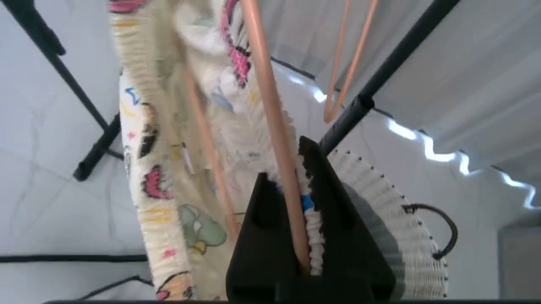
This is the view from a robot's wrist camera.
(1) Distance of point column 516, row 290 from the lens in inches?
Solution: About 44.9 inches
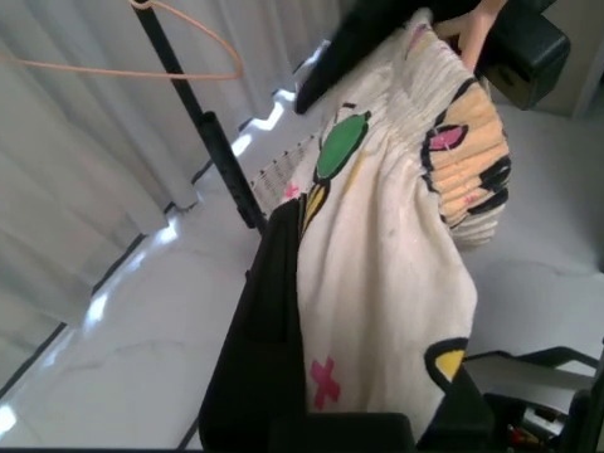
(2) Distance of point column 225, row 302 from the lens in inches?
Solution: About 51.7 inches
